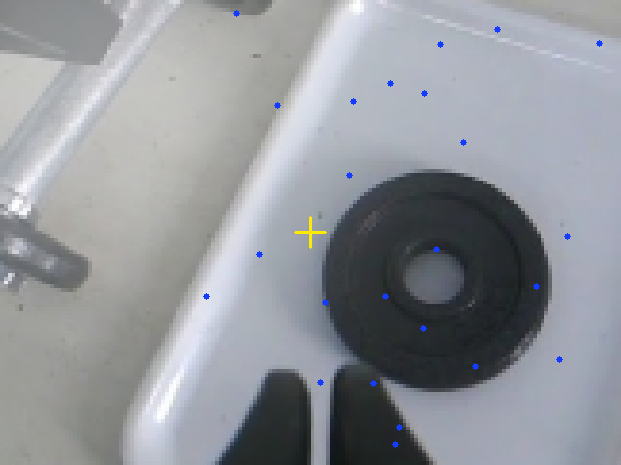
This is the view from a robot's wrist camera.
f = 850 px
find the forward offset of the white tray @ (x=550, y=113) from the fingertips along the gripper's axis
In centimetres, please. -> 27.9
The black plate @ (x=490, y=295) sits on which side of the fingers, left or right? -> right
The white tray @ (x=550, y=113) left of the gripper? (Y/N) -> N.
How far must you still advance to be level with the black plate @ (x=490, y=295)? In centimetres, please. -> 21.2
